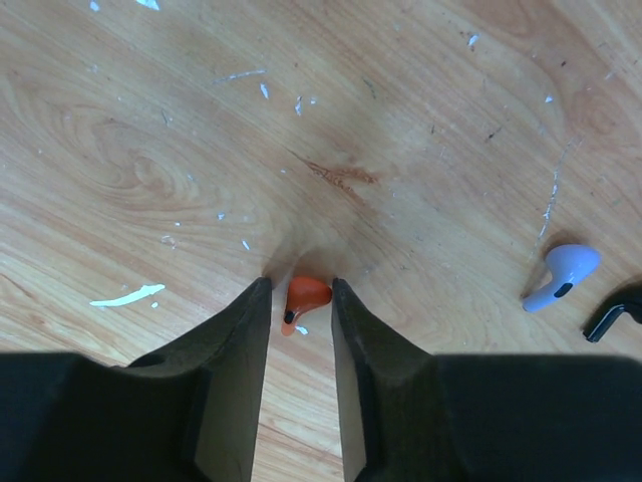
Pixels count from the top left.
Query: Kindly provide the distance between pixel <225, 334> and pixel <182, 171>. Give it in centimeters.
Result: 6.1
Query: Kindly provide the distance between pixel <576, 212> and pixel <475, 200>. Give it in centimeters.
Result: 3.6
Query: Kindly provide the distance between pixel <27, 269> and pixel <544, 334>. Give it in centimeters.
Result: 21.1
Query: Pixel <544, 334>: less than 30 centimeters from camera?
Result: Yes.
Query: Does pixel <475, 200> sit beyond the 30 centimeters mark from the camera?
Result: No.
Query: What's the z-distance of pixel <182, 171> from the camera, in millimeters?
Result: 127
